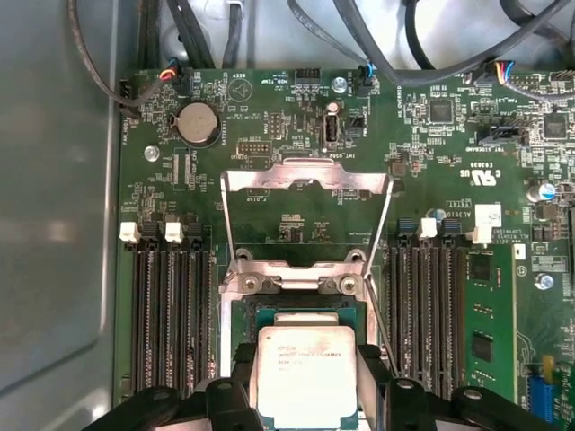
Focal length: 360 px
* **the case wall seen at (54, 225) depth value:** 133 mm
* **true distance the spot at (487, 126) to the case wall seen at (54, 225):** 202 mm
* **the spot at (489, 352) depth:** 150 mm
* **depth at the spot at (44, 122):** 128 mm
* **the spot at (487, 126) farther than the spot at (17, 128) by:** 65 mm
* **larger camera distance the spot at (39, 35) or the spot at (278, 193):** The spot at (278, 193)
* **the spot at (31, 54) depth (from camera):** 121 mm
